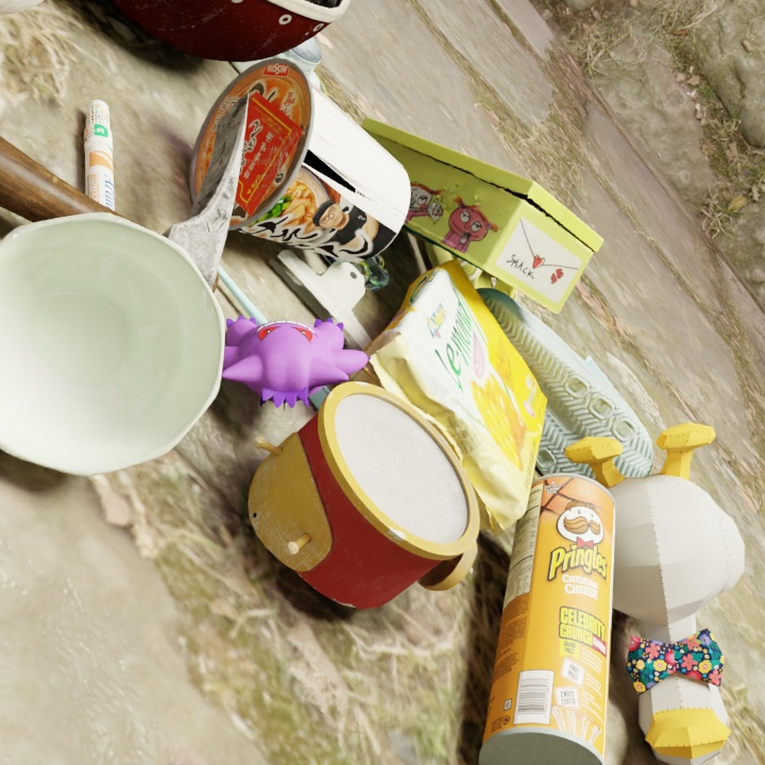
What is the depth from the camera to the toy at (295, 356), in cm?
59.4
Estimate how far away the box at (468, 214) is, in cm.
85.7
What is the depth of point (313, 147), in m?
0.644
